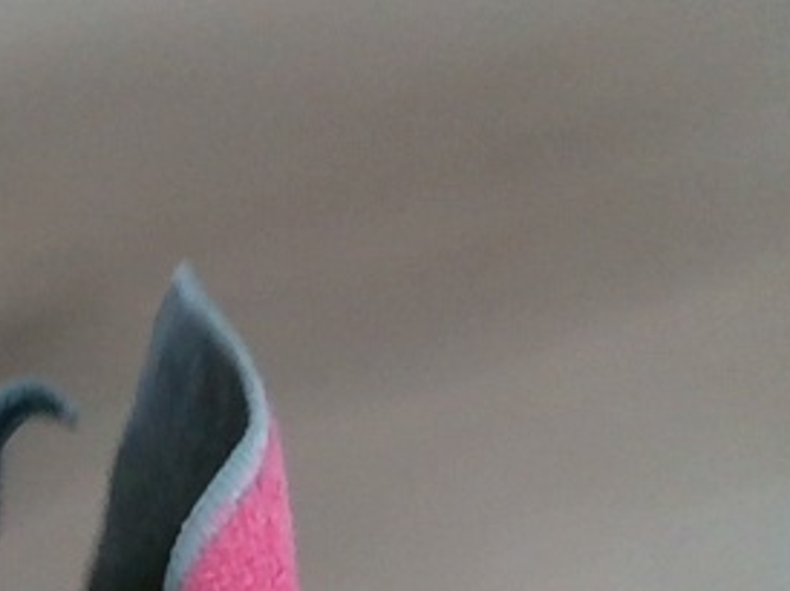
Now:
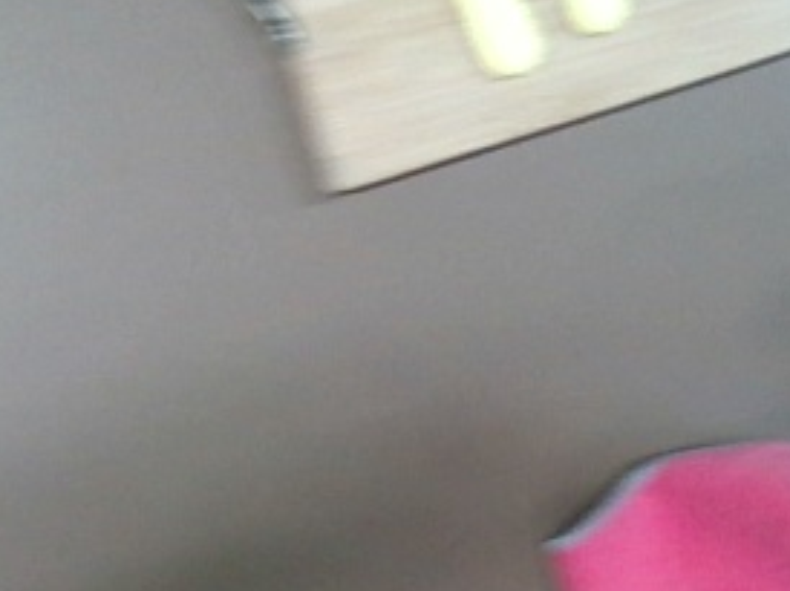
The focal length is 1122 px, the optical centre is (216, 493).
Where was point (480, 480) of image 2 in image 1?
[558, 101]
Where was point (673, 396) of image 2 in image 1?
[760, 36]
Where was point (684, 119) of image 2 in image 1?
out of view
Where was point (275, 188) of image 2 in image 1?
out of view
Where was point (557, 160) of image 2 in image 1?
out of view
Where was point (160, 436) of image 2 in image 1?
out of view
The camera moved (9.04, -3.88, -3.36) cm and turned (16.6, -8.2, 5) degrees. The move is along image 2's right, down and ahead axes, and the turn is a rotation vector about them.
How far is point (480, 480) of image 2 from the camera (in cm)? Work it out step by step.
In image 1: (558, 101)
Lens distortion: small
Without the rotation = (558, 101) rotated by (-16.6, 8.2, -5) degrees = (694, 396)
Disparity in x = 694 - 480 = 214 px
Pixels from centre = 694 - 216 = 478 px
Depth = (focal length * move right - pixels from centre * move ahead) / disparity = (1122 * 9.04 - 478 * (-3.36)) / 214 = (10142.88 - (-1606.08)) / 214 = 11748.96 / 214 = 54.9 cm
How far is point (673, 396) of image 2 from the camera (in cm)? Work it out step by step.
In image 1: (760, 36)
Lens distortion: small
Without the rotation = (760, 36) rotated by (-16.6, 8.2, -5) degrees = (891, 312)
Disparity in x = 891 - 673 = 218 px
Pixels from centre = 891 - 216 = 675 px
Depth = (focal length * move right - pixels from centre * move ahead) / disparity = (1122 * 9.04 - 675 * (-3.36)) / 218 = (10142.88 - (-2268)) / 218 = 12410.88 / 218 = 56.9 cm
